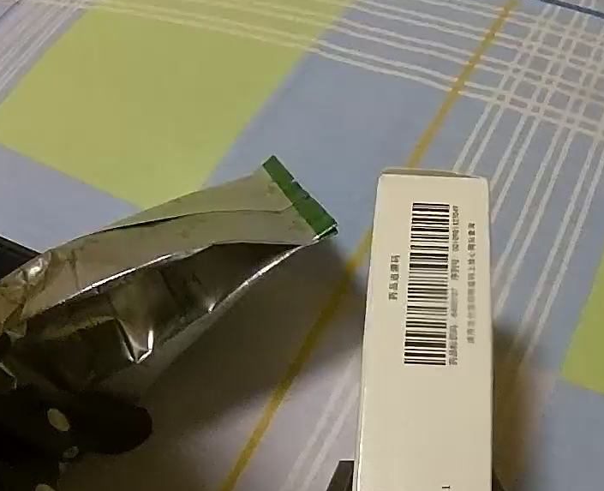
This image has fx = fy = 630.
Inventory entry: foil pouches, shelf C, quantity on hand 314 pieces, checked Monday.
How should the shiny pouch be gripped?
Grip it gently so the thin foil doesn't tear or get crushed further.

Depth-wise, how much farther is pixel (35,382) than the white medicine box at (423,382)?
The difference in camera distance, pixel (35,382) minus the white medicine box at (423,382), is 5.4cm.

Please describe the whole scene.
A crumpled silver foil pouch with a green end and a white carton printed with a barcode and Chinese text are seen over a patterned cloth. The cloth has blue and yellow-green areas, with white and yellow stripes. Dark objects, one with pale spots, show at the left edge.

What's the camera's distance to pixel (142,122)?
The distance from the camera to pixel (142,122) is 27.2cm.

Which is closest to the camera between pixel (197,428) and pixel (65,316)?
Measured from the camera, the closer of pixel (197,428) and pixel (65,316) is pixel (65,316).

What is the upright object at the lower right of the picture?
A white box with a barcode

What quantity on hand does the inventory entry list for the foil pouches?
314 pieces

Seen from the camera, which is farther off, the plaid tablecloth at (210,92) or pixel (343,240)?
Checking the plaid tablecloth at (210,92) against pixel (343,240), the farther from the camera turns out to be the plaid tablecloth at (210,92).

